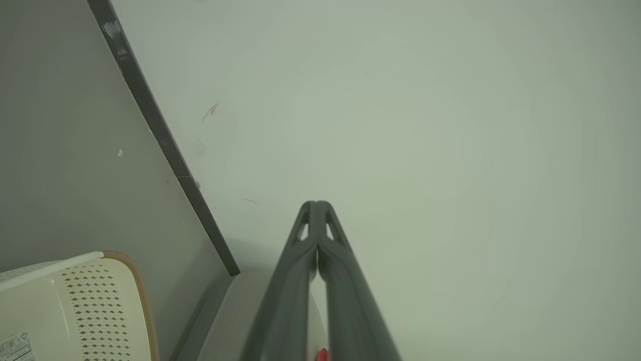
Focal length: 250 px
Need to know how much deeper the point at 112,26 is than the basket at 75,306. about 4.2 inches
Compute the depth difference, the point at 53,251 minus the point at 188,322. about -11.0 inches
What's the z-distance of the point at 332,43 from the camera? about 17.9 inches
